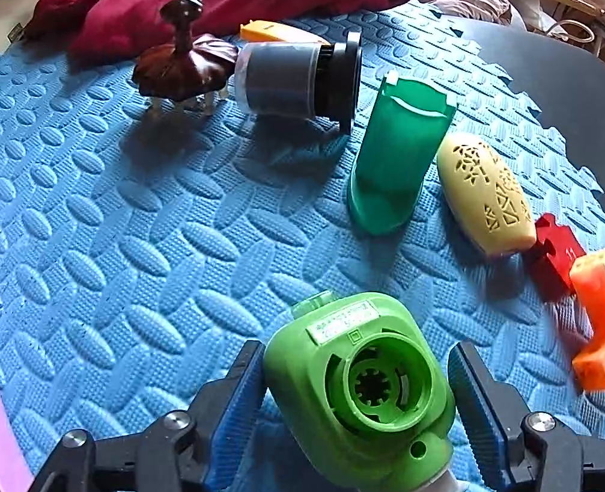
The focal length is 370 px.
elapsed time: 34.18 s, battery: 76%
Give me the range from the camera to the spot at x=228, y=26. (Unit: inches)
9.9 inches.
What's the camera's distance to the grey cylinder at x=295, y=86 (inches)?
6.8 inches.
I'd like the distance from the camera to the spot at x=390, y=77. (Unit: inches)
5.5 inches.
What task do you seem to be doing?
Picking up a green plastic object
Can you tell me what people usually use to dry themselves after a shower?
A towel
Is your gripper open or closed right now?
Your gripper is partly open, with its jaws apart on either side of a green object.
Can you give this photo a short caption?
Assorted objects on a blue textured mat
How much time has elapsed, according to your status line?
34.18 s
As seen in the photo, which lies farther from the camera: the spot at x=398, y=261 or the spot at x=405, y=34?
The spot at x=405, y=34.
